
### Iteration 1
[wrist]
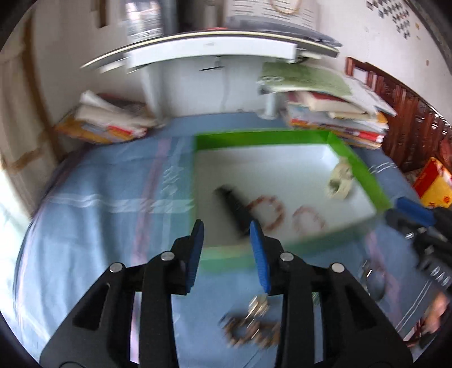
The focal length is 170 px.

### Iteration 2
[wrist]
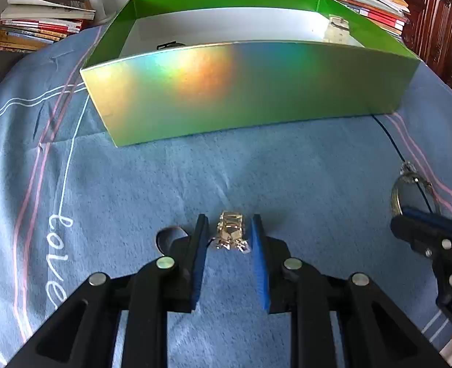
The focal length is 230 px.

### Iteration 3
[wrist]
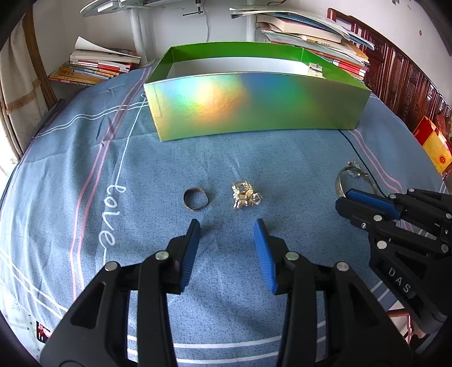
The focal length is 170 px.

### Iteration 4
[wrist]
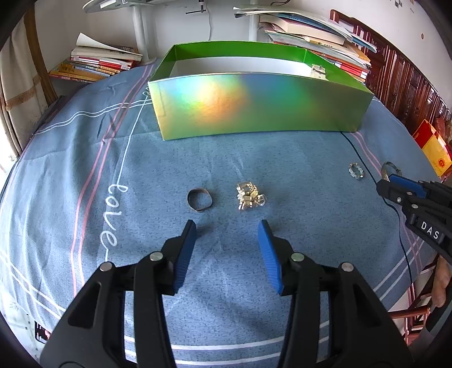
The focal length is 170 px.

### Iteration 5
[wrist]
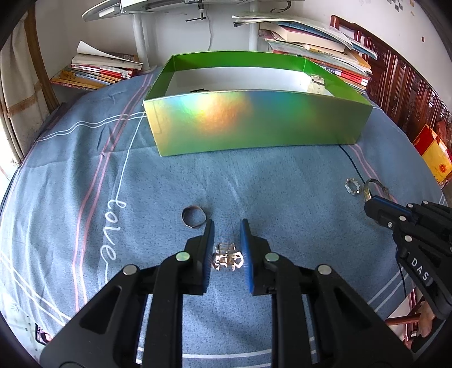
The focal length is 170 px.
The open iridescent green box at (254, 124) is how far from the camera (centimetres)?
17.1 centimetres

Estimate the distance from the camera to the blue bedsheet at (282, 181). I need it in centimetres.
17.3 centimetres

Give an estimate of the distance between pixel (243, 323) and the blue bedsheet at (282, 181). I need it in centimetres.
13.7 centimetres

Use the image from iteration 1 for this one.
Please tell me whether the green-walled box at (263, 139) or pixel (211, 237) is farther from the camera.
the green-walled box at (263, 139)

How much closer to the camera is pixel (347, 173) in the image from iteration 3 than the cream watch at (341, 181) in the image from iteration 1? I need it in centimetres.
7.1 centimetres

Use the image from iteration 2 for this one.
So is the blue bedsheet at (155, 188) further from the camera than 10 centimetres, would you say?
yes

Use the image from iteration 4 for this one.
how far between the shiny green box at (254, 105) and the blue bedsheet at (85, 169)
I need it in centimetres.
21.2 centimetres

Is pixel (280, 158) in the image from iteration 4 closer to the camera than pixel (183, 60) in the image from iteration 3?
yes

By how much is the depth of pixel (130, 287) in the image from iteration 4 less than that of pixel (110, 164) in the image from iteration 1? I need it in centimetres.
29.1 centimetres

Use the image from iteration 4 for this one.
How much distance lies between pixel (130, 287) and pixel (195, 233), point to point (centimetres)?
6.3 centimetres

